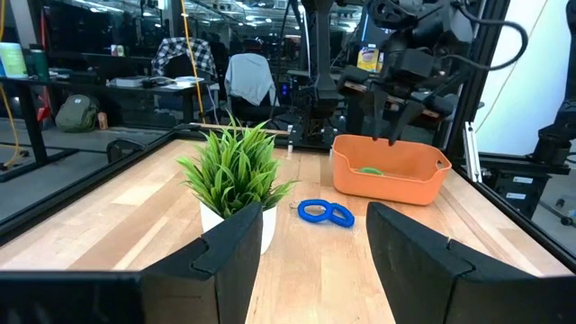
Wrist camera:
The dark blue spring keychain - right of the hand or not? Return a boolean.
True
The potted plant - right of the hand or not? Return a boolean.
False
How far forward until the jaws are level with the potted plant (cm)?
17.5
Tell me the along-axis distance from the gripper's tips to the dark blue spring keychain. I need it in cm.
29.3
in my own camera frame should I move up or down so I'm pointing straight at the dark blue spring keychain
down
